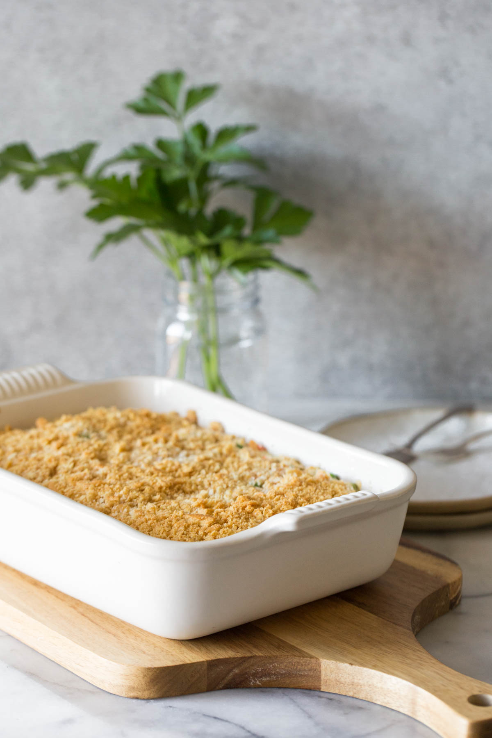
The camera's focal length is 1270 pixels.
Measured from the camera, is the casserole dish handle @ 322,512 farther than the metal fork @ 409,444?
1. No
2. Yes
1
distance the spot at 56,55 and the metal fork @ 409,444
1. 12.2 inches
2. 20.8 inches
2
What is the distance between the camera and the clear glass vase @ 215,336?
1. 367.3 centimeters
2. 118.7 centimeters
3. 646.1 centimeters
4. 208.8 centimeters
2
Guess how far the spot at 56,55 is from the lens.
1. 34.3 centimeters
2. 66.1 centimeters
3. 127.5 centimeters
3
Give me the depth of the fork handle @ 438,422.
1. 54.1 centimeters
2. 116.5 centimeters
2
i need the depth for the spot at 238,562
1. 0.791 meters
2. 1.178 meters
1
